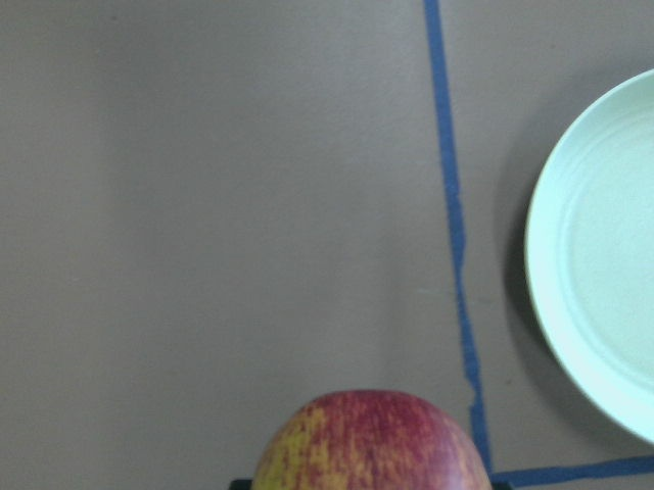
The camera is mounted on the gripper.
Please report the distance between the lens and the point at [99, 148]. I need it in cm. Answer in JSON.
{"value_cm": 31.8}
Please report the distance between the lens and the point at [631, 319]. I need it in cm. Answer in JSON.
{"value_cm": 28.8}
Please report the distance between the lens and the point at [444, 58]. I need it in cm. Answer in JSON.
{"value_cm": 31.7}
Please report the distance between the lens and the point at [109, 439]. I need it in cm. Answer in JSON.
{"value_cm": 29.8}
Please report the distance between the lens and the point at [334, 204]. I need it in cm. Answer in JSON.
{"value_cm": 30.9}
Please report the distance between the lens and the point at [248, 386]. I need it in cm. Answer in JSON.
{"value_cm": 29.9}
